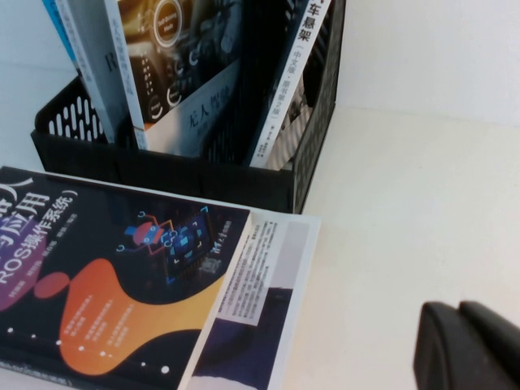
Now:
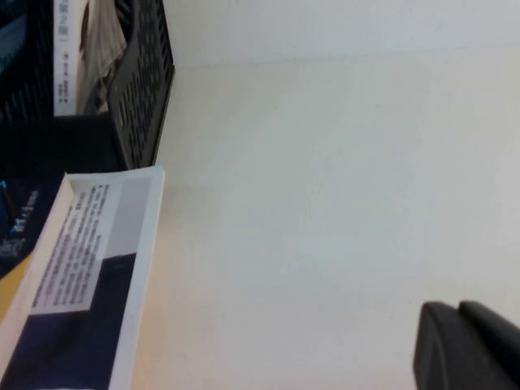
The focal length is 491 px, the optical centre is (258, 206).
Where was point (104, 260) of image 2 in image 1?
[269, 288]
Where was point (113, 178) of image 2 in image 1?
[281, 218]
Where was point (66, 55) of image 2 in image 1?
[272, 127]
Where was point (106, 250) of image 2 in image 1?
[271, 280]
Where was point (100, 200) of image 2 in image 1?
[270, 235]
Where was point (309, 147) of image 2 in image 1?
[443, 214]
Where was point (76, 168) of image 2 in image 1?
[255, 203]
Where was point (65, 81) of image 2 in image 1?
[266, 143]
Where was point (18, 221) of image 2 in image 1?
[216, 244]
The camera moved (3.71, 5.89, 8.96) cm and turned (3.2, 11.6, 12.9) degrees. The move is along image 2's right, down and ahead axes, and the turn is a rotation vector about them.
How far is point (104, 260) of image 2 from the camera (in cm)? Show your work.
In image 1: (269, 288)
Lens distortion: small
Without the rotation = (269, 288) rotated by (-3.2, -11.6, -12.9) degrees = (191, 324)
Disparity in x = 191 - 104 = 87 px
Pixels from centre = 191 - 258 = -67 px
Depth = (focal length * move right - pixels from centre * move ahead) / disparity = (491 * 3.71 - (-67) * 8.96) / 87 = (1821.61 - (-600.32)) / 87 = 2421.93 / 87 = 27.8 cm
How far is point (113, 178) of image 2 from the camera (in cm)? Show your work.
In image 1: (281, 218)
Lens distortion: small
Without the rotation = (281, 218) rotated by (-3.2, -11.6, -12.9) degrees = (187, 251)
Disparity in x = 187 - 113 = 74 px
Pixels from centre = 187 - 258 = -71 px
Depth = (focal length * move right - pixels from centre * move ahead) / disparity = (491 * 3.71 - (-71) * 8.96) / 74 = (1821.61 - (-636.16)) / 74 = 2457.77 / 74 = 33.2 cm
